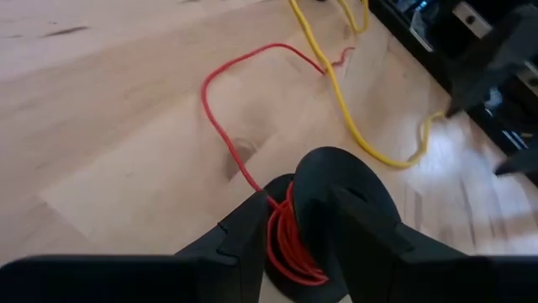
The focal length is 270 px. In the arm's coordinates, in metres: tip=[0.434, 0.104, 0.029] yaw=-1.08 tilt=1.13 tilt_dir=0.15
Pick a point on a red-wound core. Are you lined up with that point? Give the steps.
Red-wound core: at (282, 227)
Spot straight below the gripper: (296, 201)
Error right in the image ~ 0.000 m
Error up in the image ~ -0.008 m
Image right, in the arm's axes = (cos(yaw), sin(yaw)) = (cos(-1.08), sin(-1.08)) = (0.471, -0.882)
Image up, in the arm's axes = (-sin(yaw), cos(yaw)) = (0.882, 0.471)
Move = error right * image right + error up * image up = 0.000 * (0.471, -0.882) + (-0.008) * (0.882, 0.471) = (-0.007, -0.004) m
New position = tip + move = (0.434, 0.104) + (-0.007, -0.004) = (0.427, 0.100) m
Distance to move = sqrt((-0.007)**2 + (-0.004)**2) = 0.008 m
Lined up (within 0.02 m)? 0.008 < 0.02, so yes
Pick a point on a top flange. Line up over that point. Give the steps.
Top flange: at (340, 172)
Spot straight below the gripper: (296, 201)
Error right in the image ~ 0.018 m
Error up in the image ~ 0.015 m
Image right, in the arm's axes = (cos(yaw), sin(yaw)) = (cos(-1.08), sin(-1.08)) = (0.471, -0.882)
Image up, in the arm's axes = (-sin(yaw), cos(yaw)) = (0.882, 0.471)
Move = error right * image right + error up * image up = 0.018 * (0.471, -0.882) + 0.015 * (0.882, 0.471) = (0.022, -0.009) m
New position = tip + move = (0.434, 0.104) + (0.022, -0.009) = (0.456, 0.095) m
Distance to move = sqrt(0.022**2 + (-0.009)**2) = 0.024 m
Lined up to begin with (within 0.02 m)? 0.024 >= 0.02, so no
